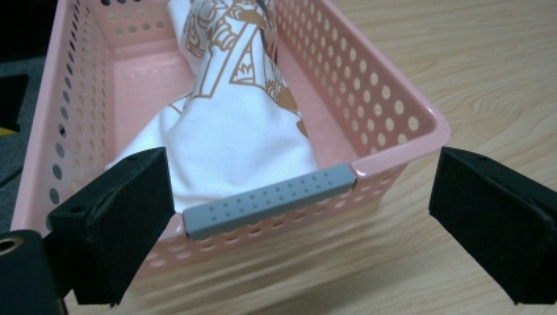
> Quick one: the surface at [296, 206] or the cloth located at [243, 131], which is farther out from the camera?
The cloth located at [243, 131]
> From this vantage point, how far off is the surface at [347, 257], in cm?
19.2cm
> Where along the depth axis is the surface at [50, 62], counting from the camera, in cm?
18.3cm
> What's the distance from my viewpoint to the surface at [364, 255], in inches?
7.6in
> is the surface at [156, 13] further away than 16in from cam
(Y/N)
N
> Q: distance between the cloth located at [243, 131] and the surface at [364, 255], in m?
0.116m
